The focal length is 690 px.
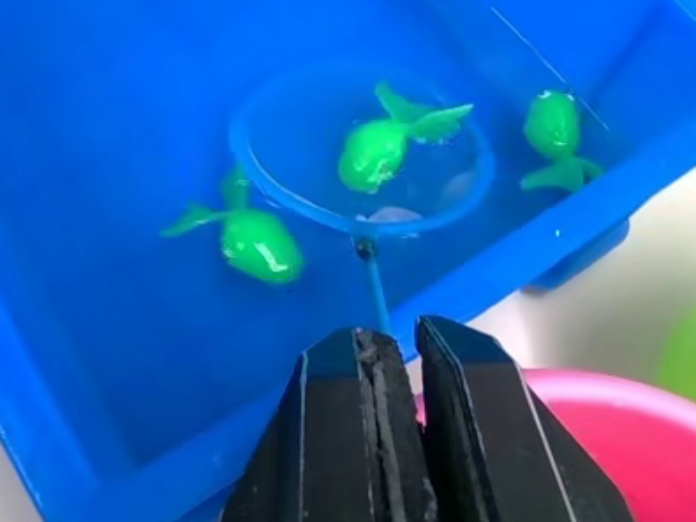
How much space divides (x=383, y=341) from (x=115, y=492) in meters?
0.065

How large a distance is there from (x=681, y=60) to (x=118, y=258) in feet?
0.542

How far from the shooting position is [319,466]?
62mm

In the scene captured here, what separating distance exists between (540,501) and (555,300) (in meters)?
0.149

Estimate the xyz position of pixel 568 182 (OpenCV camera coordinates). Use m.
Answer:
(0.067, -0.024, 0.210)

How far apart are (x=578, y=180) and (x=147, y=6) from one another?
0.150m

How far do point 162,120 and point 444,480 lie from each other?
0.170 metres

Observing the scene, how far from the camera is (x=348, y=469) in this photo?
0.062 m

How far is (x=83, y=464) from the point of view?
123 millimetres

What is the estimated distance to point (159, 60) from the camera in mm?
221

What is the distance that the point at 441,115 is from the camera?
212mm

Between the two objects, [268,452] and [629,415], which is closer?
[268,452]

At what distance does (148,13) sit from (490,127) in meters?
0.118

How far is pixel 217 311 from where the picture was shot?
185 millimetres

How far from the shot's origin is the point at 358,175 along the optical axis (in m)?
0.197

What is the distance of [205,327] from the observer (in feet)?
0.602

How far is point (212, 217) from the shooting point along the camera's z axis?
194 millimetres

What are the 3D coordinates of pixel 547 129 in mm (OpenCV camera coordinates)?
(61, -40, 212)

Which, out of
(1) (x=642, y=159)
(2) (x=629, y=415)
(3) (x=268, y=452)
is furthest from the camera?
(1) (x=642, y=159)

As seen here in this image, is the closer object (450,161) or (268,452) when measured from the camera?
(268,452)

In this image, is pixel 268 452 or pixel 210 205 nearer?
pixel 268 452

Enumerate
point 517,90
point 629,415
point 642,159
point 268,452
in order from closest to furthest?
point 268,452, point 629,415, point 642,159, point 517,90

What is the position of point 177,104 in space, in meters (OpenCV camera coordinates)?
(-0.052, -0.048, 0.214)
